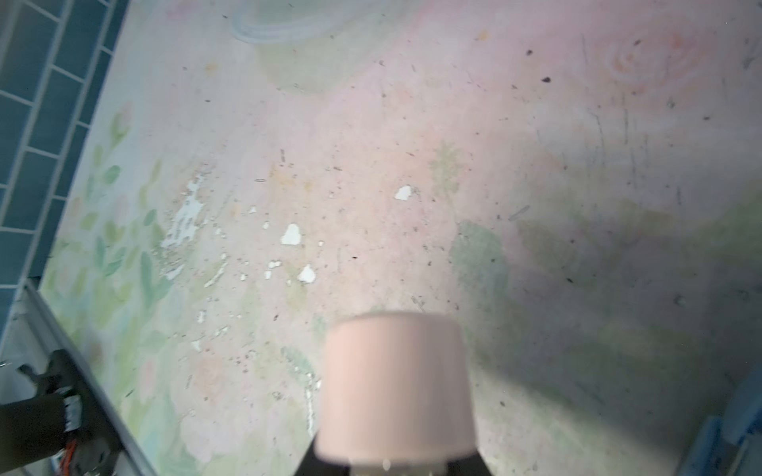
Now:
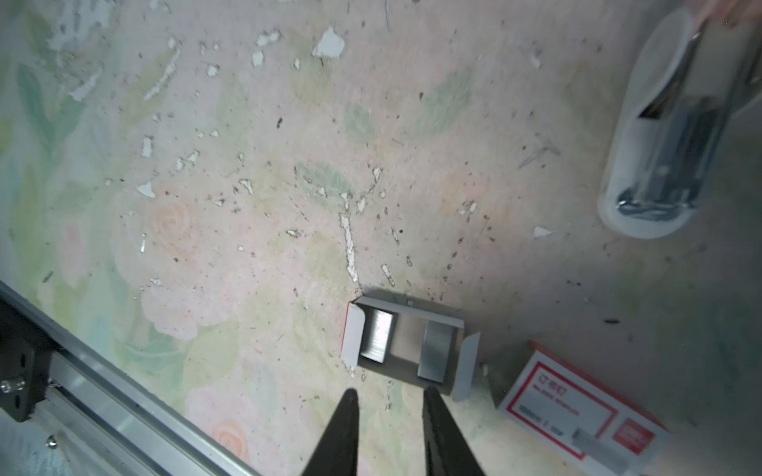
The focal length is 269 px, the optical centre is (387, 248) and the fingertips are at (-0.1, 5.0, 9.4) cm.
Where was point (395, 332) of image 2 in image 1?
out of view
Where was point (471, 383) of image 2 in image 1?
out of view
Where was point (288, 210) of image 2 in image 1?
[275, 378]
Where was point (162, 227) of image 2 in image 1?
[201, 373]
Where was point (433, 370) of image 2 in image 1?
out of view
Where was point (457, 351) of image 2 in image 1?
out of view
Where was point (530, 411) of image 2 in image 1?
out of view
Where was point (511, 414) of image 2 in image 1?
out of view
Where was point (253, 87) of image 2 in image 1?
[263, 292]
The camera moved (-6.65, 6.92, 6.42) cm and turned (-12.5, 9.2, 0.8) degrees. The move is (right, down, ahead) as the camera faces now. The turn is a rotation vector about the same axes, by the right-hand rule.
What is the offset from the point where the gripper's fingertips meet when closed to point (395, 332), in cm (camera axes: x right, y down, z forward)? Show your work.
Match in image 1: out of view, so can't triangulate
Depth by eye ≈ 13.1 cm
Right of the camera ≈ 0.4 cm
Down from the camera ≈ 3.8 cm
Offset = (right, down, depth) − fingertips = (0.4, 3.8, 13.1) − (-0.1, 5.0, 9.4) = (0.5, -1.2, 3.7) cm
Is that point where the fingertips would close? no
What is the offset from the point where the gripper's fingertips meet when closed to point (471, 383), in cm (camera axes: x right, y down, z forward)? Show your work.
Match in image 1: out of view, so can't triangulate
Depth by eye ≈ 11.9 cm
Right of the camera ≈ 3.7 cm
Down from the camera ≈ 5.6 cm
Offset = (right, down, depth) − fingertips = (3.7, 5.6, 11.9) − (-0.1, 5.0, 9.4) = (3.8, 0.6, 2.5) cm
Is that point where the fingertips would close? no
